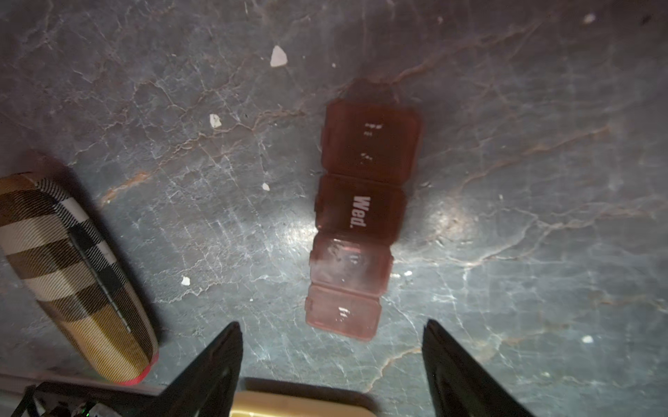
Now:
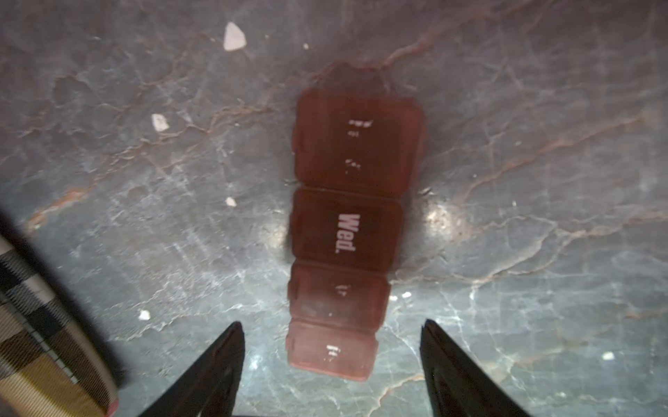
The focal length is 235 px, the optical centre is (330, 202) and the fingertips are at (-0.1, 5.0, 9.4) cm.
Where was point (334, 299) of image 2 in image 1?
[347, 267]
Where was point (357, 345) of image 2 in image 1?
[364, 308]
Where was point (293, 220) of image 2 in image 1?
[317, 201]
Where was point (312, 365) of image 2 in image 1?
[325, 325]
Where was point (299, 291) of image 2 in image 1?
[318, 258]
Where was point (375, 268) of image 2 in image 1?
[382, 242]
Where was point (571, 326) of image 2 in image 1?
[552, 309]
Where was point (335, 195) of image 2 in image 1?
[352, 181]
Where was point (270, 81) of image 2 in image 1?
[304, 91]
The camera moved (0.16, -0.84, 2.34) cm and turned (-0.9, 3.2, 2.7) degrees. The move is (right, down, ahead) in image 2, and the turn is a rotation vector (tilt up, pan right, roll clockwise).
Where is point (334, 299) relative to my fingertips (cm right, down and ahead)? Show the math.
Same point in image 1: (347, 267)
Lens distortion: small
Corrected for the turn = (347, 267) rotated by (0.9, -3.2, -2.7) degrees = (337, 262)
Disparity in y = 262 - 299 = -37 px
Pixels from centre = 262 - 202 = 60 px
Depth = (focal length * move down - pixels from centre * move ahead) / disparity = (235 * (-0.84) - 60 * 2.34) / (-37) = (-197.4 - 140.4) / (-37) = -337.8 / (-37) = 9.1 cm
Right of the camera ≈ 0.2 cm
Down from the camera ≈ 3.5 cm
From the fingertips = (right, down, depth) - fingertips = (0.2, 3.5, 9.1) - (-0.1, 5.0, 9.4) = (0.3, -1.5, -0.3) cm
Would closing now pinch that exact spot? maybe
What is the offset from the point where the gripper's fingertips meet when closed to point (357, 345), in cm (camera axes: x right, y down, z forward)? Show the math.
Same point in image 1: (364, 308)
Lens distortion: small
Corrected for the turn = (364, 308) rotated by (0.9, -3.2, -2.7) degrees = (355, 301)
Disparity in y = 301 - 345 = -44 px
Pixels from centre = 301 - 202 = 99 px
Depth = (focal length * move down - pixels from centre * move ahead) / disparity = (235 * (-0.84) - 99 * 2.34) / (-44) = (-197.4 - 231.66) / (-44) = -429.06 / (-44) = 9.8 cm
Right of the camera ≈ 1.1 cm
Down from the camera ≈ 5.6 cm
From the fingertips = (right, down, depth) - fingertips = (1.1, 5.6, 9.8) - (-0.1, 5.0, 9.4) = (1.2, 0.6, 0.4) cm
Would closing now pinch that exact spot? yes
